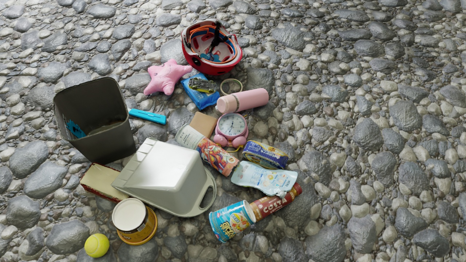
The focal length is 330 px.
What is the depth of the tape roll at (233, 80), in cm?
128.0
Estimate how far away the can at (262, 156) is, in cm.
109.7
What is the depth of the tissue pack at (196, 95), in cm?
124.4
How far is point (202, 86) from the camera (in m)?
1.186
